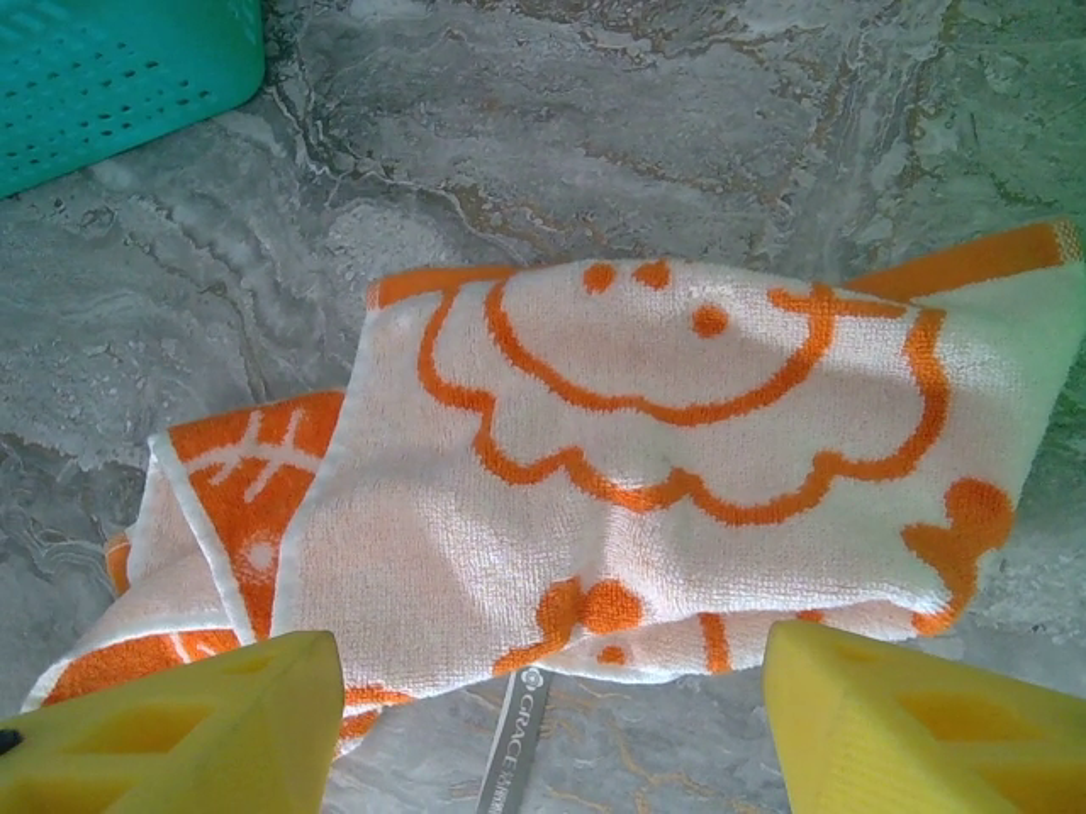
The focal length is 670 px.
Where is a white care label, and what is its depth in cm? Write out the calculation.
Location: (530, 685)
Edges: (496, 737), (535, 747)
Span in the image = √((535 − 496)² + (747 − 737)²) = 40 px
True span ≈ 1.4 cm
Depth = focal length × true span / span in the image = 670 × 1.4 / 40 = 23.4 cm
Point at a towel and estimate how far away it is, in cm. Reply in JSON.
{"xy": [598, 470], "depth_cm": 18.9}
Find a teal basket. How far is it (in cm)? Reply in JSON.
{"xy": [104, 77], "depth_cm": 24.9}
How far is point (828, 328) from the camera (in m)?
0.18
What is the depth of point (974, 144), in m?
0.21
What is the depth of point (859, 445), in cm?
17.6
